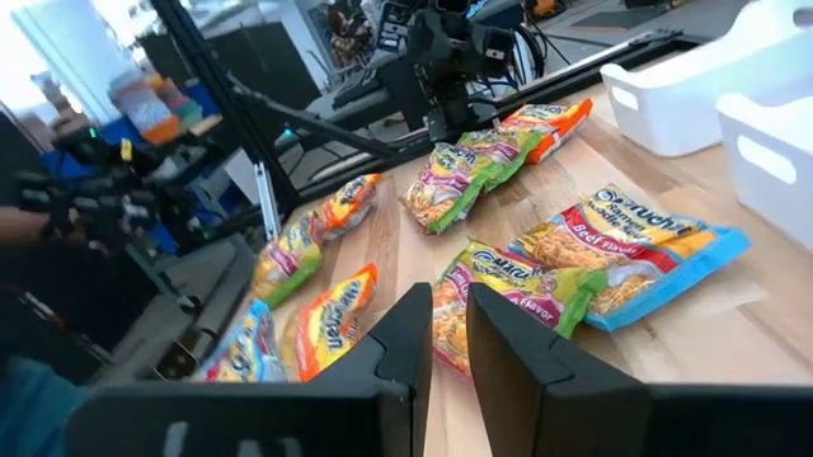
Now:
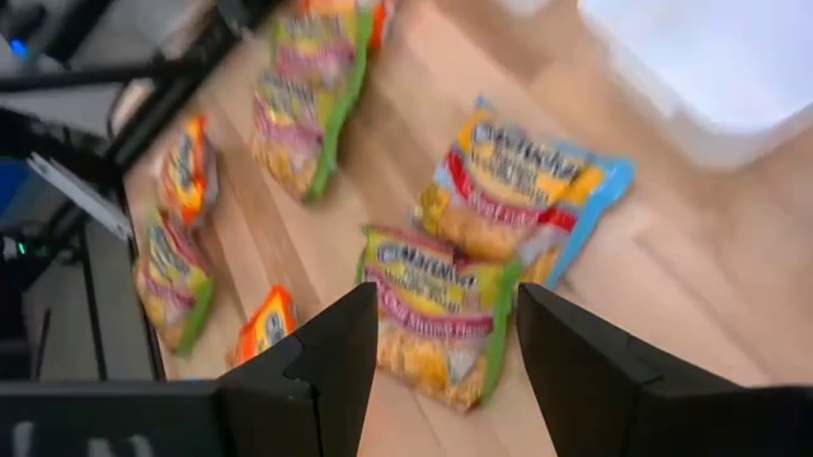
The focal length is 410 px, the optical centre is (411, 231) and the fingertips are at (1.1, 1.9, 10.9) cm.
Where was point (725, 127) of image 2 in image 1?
out of view
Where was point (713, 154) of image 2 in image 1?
out of view
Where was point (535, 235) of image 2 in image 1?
[629, 264]
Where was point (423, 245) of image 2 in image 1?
[516, 260]
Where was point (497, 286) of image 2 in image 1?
[576, 286]
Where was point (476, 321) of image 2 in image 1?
[542, 303]
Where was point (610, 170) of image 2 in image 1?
[722, 234]
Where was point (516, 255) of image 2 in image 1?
[604, 271]
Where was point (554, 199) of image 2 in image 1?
[656, 242]
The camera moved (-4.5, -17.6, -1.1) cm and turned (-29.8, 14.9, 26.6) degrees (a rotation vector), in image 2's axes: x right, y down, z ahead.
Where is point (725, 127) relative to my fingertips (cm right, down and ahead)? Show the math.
Same point in image 1: out of view, so can't triangulate
Estimated depth: about 20.0 cm
Right of the camera: about 15.6 cm
Down from the camera: about -5.1 cm
Offset = (right, down, depth) - fingertips = (15.6, -5.1, 20.0) - (1.1, 1.9, 10.9) = (14.5, -7.0, 9.1) cm
Between the fingers? no
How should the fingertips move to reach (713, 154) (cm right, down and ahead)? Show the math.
Same point in image 1: out of view, so can't triangulate
Estimated depth: about 25.9 cm
Right of the camera: about 19.4 cm
Down from the camera: about -4.9 cm
Offset = (right, down, depth) - fingertips = (19.4, -4.9, 25.9) - (1.1, 1.9, 10.9) = (18.3, -6.8, 15.0) cm
Between the fingers? no
